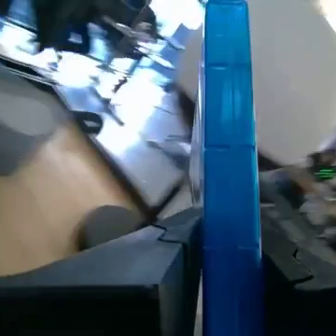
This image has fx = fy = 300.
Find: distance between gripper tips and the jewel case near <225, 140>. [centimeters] About 4 centimeters
